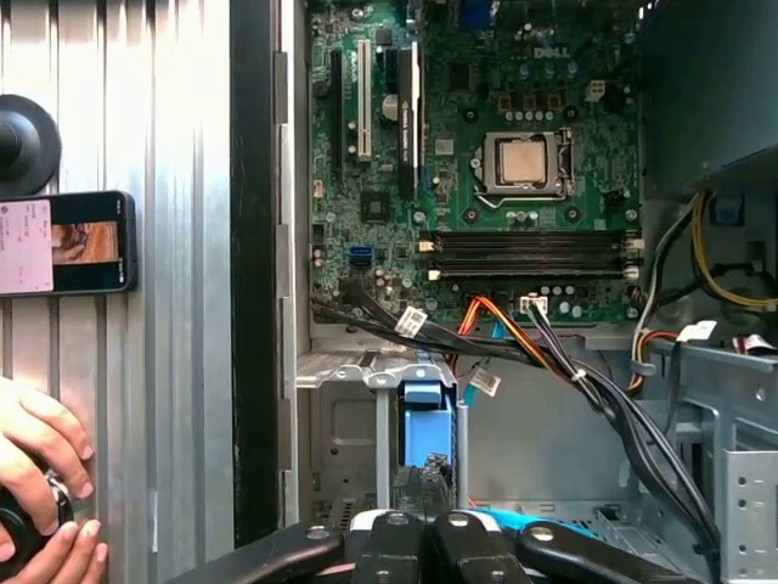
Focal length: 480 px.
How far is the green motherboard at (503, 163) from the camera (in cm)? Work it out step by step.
Actual span ~ 24.4 cm
Endpoints: (311, 163), (638, 163)
Apparent span = 638 - 311 = 327 px
Depth = focal length * actual span / apparent span = 480 * 24.4 / 327 = 35.8 cm
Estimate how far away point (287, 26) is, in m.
0.21
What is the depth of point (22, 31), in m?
0.39
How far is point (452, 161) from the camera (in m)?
0.36
